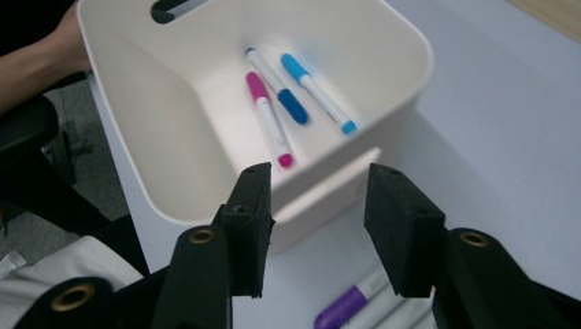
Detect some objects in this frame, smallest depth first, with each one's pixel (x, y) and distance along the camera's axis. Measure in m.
1. purple marker: [361, 294]; 0.239 m
2. pink marker: [278, 141]; 0.308 m
3. light blue marker: [285, 98]; 0.327 m
4. light blue marker: [291, 65]; 0.347 m
5. white plastic bin: [176, 95]; 0.349 m
6. black chair: [29, 181]; 0.426 m

